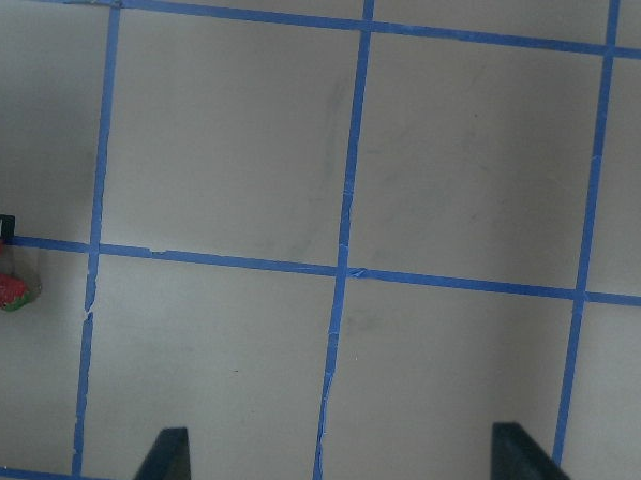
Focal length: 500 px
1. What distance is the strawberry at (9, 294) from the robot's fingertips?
0.414 m from the fingertips.
